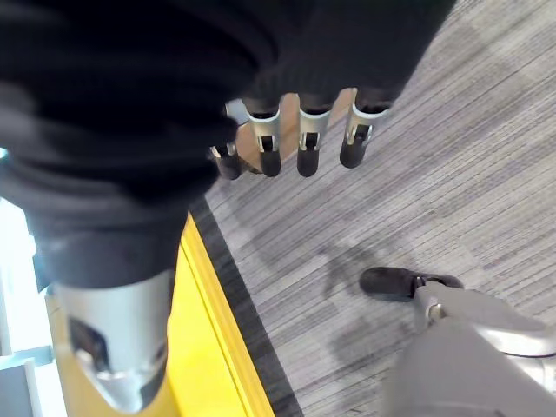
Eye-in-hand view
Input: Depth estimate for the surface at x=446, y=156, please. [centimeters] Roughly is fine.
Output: It's 58 cm away.
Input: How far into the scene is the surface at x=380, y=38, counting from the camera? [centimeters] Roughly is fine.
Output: It's about 7 cm away.
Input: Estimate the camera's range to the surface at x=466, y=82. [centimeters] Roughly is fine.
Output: Looks like 58 cm.
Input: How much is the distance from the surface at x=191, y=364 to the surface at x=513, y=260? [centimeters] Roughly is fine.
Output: Around 64 cm.
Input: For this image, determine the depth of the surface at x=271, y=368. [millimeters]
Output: Around 686 mm.
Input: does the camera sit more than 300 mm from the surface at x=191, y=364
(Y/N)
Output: Y.
